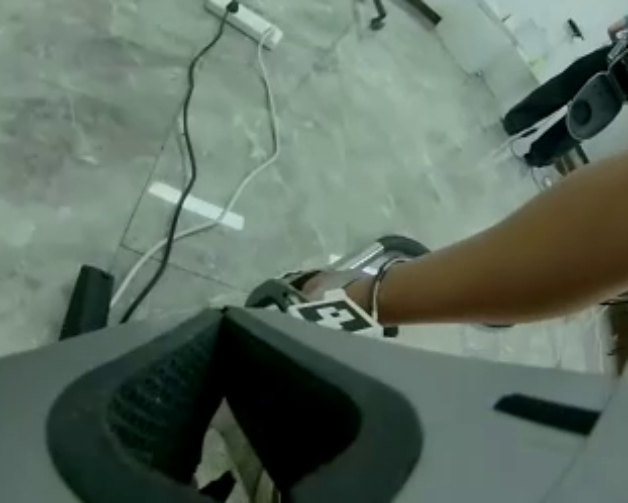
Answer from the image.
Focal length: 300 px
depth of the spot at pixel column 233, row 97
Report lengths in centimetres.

~58.0cm

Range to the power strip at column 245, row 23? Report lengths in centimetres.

~65.4cm

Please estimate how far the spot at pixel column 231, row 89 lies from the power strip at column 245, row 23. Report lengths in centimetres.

~26.7cm

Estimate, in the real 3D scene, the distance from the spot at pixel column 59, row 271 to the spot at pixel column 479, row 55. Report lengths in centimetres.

~281.5cm

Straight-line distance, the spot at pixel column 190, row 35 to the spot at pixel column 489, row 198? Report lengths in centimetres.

~132.7cm

